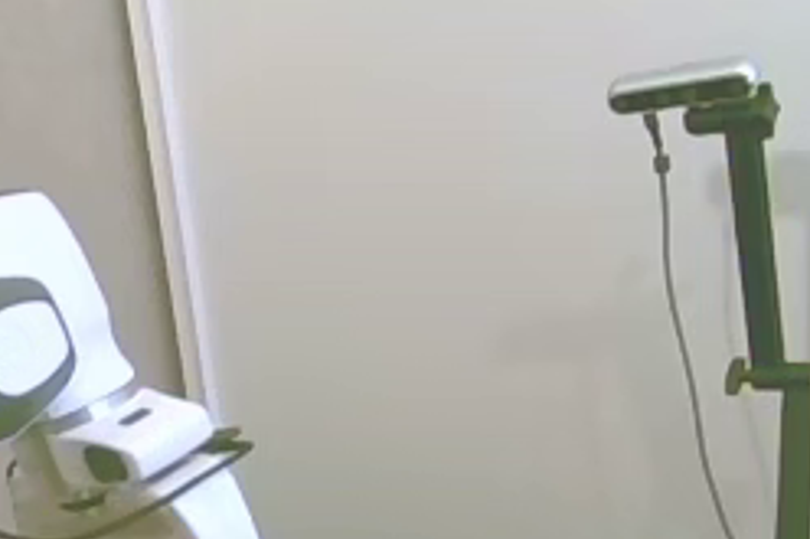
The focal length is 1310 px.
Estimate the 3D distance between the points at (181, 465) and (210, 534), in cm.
4.4
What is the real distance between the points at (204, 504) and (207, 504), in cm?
0.2
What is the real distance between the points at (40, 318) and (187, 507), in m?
0.132
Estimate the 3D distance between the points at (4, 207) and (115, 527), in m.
0.203
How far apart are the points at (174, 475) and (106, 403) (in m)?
0.063
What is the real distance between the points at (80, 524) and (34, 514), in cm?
4.4
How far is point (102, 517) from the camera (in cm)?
80.8
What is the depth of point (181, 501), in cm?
73.4
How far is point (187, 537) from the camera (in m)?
0.751
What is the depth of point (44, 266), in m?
0.739
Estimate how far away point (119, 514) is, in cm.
79.4
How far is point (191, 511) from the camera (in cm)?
73.5
